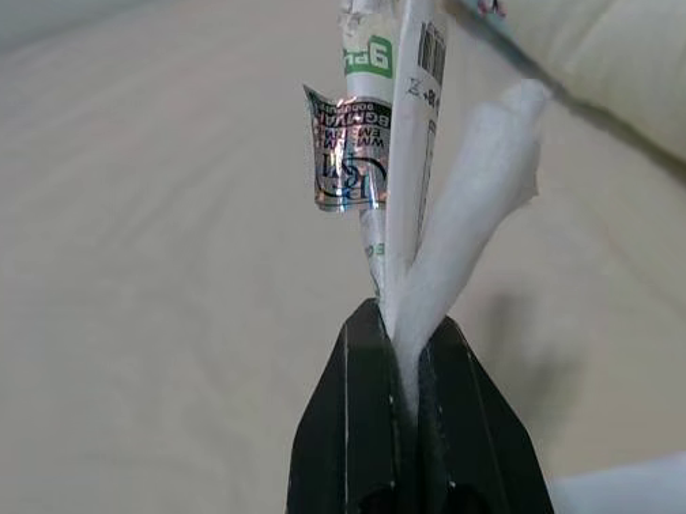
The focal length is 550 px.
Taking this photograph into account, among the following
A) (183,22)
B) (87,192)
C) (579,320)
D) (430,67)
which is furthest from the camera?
(183,22)

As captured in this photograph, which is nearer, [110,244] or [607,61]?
[607,61]

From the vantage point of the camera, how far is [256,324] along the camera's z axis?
310 mm

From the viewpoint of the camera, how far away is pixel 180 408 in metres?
0.288

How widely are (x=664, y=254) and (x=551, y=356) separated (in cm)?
7.4

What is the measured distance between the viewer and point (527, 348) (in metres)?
0.242

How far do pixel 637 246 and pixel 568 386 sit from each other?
8.2 cm

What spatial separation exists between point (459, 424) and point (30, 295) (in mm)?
426

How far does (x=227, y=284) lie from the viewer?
1.126ft

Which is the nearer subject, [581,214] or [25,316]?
[581,214]

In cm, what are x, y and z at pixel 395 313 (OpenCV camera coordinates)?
(0.8, 0.9, 8.5)

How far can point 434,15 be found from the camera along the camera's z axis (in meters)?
0.117

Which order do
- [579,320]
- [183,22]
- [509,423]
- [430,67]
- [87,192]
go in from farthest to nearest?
[183,22]
[87,192]
[579,320]
[430,67]
[509,423]

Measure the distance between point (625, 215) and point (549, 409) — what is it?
0.371 feet

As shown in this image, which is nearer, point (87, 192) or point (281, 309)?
point (281, 309)

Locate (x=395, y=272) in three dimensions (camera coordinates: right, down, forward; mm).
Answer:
(9, 2, 89)

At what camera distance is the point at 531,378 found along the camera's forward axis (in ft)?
0.761

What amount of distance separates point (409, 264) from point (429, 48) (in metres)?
0.051

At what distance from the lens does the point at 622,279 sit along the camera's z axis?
9.80 inches

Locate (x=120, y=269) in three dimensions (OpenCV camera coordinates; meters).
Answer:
(-0.161, 0.009, 0.398)

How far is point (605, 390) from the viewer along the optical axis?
218 millimetres

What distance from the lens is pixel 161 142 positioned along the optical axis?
0.520 metres
